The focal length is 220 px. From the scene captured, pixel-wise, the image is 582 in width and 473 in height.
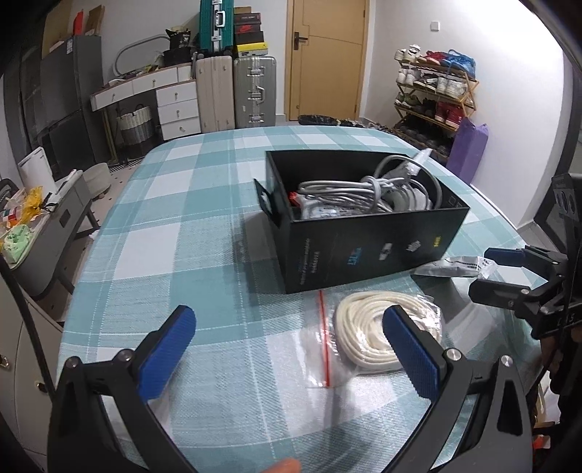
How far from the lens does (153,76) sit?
3.706 ft

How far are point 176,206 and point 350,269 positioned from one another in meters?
0.222

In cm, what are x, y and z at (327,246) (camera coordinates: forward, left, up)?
(14.6, -2.5, -0.3)

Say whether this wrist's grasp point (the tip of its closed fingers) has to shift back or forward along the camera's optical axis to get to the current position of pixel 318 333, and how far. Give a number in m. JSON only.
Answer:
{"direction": "forward", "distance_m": 0.021}

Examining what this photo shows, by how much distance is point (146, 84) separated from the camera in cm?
115.2

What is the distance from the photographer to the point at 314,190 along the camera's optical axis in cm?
15.1

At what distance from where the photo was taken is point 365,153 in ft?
0.747

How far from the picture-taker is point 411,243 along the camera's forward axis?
6.62 inches

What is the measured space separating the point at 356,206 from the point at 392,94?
2349 millimetres

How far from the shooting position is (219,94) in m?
1.436

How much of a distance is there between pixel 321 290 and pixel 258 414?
0.356 ft

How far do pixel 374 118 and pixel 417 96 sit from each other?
0.789 meters

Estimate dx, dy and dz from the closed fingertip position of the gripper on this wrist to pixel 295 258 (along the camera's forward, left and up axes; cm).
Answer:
(1.6, -0.4, 2.4)

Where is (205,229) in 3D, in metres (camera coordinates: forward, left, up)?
(0.230, 0.091, 0.014)

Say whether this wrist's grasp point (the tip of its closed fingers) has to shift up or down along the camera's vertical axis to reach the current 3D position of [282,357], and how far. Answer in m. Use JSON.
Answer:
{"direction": "down", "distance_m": 0.043}

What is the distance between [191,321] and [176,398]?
2.66 inches

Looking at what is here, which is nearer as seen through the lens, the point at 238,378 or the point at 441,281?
the point at 238,378

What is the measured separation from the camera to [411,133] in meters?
1.401

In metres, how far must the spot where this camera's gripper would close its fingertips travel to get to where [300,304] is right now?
0.042

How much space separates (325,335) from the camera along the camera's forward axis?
0.490 feet

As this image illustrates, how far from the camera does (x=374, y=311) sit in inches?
5.69

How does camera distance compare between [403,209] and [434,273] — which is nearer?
[434,273]

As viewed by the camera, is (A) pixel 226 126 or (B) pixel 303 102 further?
(B) pixel 303 102

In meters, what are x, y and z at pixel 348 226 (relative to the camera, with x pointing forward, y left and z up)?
(0.137, -0.037, 0.010)

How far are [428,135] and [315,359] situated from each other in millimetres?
1781

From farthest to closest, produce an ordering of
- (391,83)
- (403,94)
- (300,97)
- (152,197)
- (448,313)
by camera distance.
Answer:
(300,97) → (391,83) → (403,94) → (152,197) → (448,313)

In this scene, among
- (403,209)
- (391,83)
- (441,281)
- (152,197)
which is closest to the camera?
(441,281)
